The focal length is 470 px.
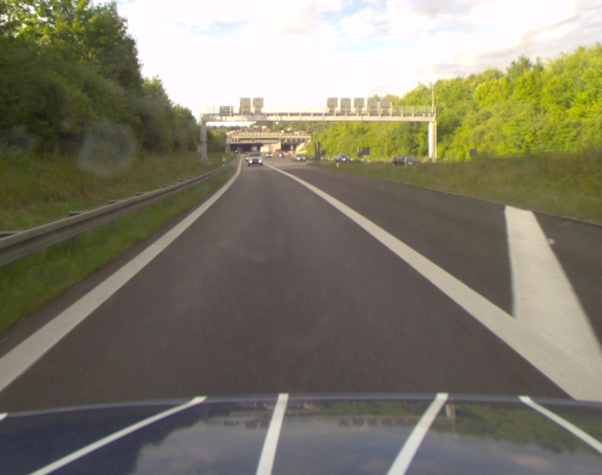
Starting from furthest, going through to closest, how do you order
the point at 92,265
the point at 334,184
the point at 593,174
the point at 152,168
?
the point at 152,168
the point at 334,184
the point at 593,174
the point at 92,265

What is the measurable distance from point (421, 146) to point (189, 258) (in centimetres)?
6801

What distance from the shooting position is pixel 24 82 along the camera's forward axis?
14234 millimetres

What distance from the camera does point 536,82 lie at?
62.1 meters

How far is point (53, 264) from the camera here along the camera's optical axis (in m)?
7.03

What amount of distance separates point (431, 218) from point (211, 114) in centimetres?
5193

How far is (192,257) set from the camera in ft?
26.2

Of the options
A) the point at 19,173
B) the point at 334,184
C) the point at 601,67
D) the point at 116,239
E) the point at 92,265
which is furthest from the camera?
the point at 601,67

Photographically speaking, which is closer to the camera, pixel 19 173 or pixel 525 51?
pixel 19 173

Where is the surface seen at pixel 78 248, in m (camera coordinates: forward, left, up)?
(7.63, 3.63, -0.16)

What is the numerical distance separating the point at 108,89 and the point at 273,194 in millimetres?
9010

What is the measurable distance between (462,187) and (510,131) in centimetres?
3894

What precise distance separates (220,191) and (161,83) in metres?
32.9

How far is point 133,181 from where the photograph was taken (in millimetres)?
20481

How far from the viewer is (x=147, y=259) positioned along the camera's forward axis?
798cm

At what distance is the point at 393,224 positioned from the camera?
10.3 metres

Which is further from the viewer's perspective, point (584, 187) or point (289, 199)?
point (289, 199)

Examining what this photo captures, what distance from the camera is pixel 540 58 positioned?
62031 mm

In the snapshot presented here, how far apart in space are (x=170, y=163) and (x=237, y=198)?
1677cm

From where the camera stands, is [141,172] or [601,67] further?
[601,67]

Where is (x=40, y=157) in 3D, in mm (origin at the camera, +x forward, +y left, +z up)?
(15845, 9141, 2808)

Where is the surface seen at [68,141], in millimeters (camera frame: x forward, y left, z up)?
(17830, 9195, 3790)

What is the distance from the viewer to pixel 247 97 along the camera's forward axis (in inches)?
2329
